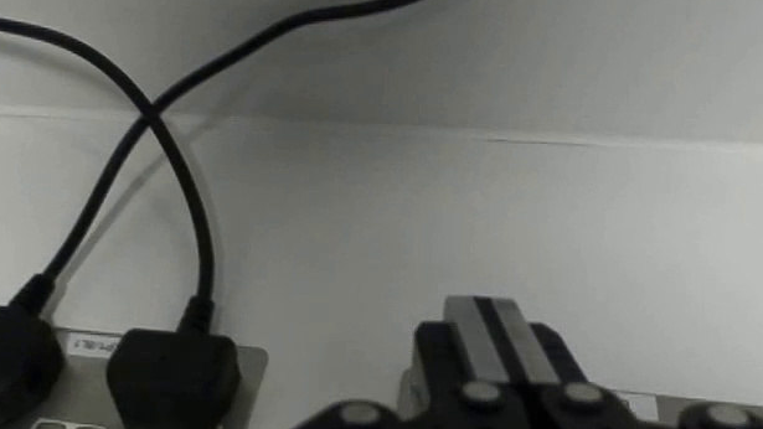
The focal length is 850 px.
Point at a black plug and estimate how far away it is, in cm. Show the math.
Position in the image: (171, 366)
Endpoints: (118, 411), (236, 350)
Size in pixels = sqrt((236 - 118)^2 + (411 - 350)^2) = 133 px
True size: about 5.2 cm
Depth = focal length * true size / size in pixels = 850 * 5.2 / 133 = 33.2 cm
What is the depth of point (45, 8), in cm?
46.3
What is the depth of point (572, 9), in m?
0.406
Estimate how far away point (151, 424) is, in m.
0.332
